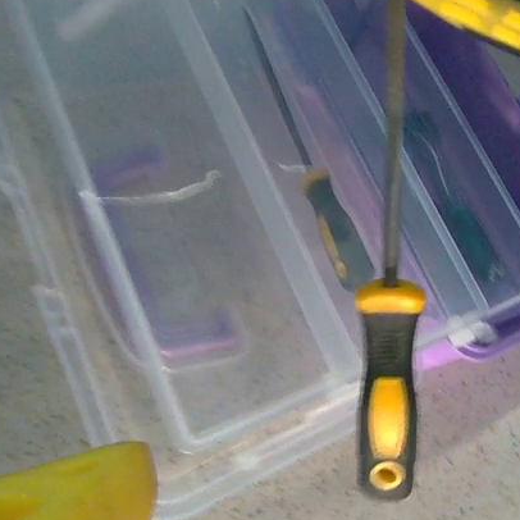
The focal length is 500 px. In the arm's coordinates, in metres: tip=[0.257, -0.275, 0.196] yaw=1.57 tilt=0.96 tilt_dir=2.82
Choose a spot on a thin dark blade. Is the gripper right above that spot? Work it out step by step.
Thin dark blade: pixel (281, 100)
Spot straight below the gripper: (192, 496)
Error right in the image ≈ 0.011 m
Error up in the image ≈ 0.190 m
Image right, in the arm's axes = (cos(yaw), sin(yaw)) = (cos(1.57), sin(1.57)) = (0.001, 1.000)
Image up, in the arm's axes = (-sin(yaw), cos(yaw)) = (-1.000, 0.001)
Move = error right × image right + error up × image up = 0.011 × (0.001, 1.000) + 0.190 × (-1.000, 0.001) = (-0.190, 0.011) m
New position = tip + move = (0.257, -0.275) + (-0.190, 0.011) = (0.067, -0.264) m
Distance to move = √((-0.190)² + 0.011²) = 0.190 m
Lined up (within 0.02 m)? 0.190 ≥ 0.02, so no
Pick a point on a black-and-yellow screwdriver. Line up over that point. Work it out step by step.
Black-and-yellow screwdriver: pixel (390, 301)
Spot straight below the gripper: (192, 496)
Error right in the image ≈ 0.014 m
Error up in the image ≈ 0.037 m
Image right, in the arm's axes = (cos(yaw), sin(yaw)) = (cos(1.57), sin(1.57)) = (0.001, 1.000)
Image up, in the arm's axes = (-sin(yaw), cos(yaw)) = (-1.000, 0.001)
Move = error right × image right + error up × image up = 0.014 × (0.001, 1.000) + 0.037 × (-1.000, 0.001) = (-0.037, 0.014) m
New position = tip + move = (0.257, -0.275) + (-0.037, 0.014) = (0.220, -0.261) m
Distance to move = √((-0.037)² + 0.014²) = 0.040 m
Already lined up (within 0.02 m)? 0.040 ≥ 0.02, so no
